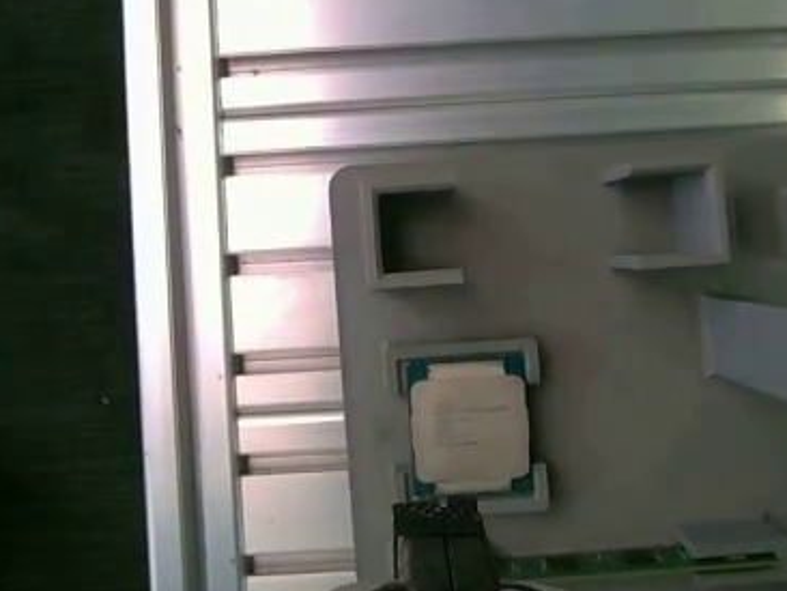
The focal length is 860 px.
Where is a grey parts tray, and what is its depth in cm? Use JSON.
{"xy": [585, 250], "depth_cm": 33.5}
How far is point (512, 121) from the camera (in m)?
0.34
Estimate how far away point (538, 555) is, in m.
0.33
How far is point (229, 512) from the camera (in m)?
0.34
